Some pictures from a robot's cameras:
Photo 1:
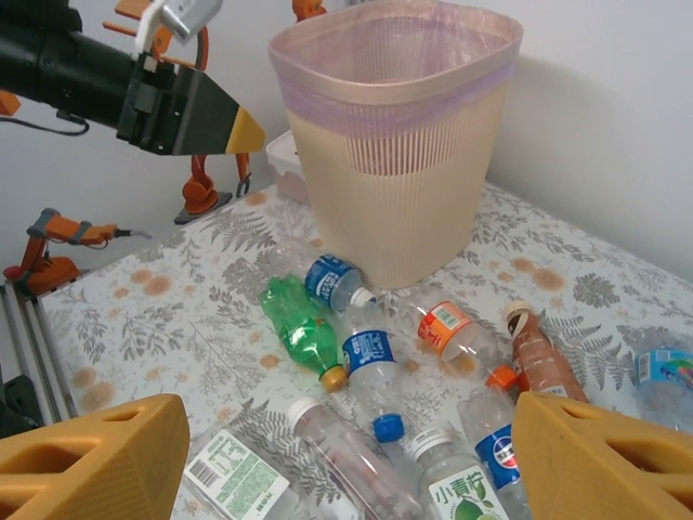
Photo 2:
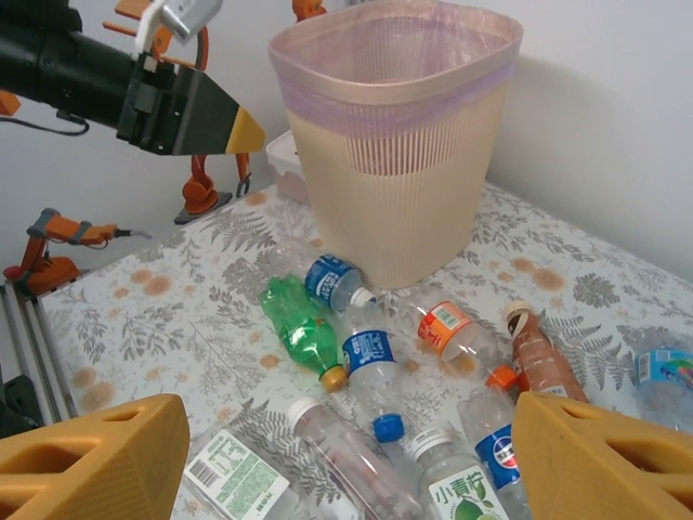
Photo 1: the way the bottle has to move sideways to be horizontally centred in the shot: left.
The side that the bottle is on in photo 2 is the right.
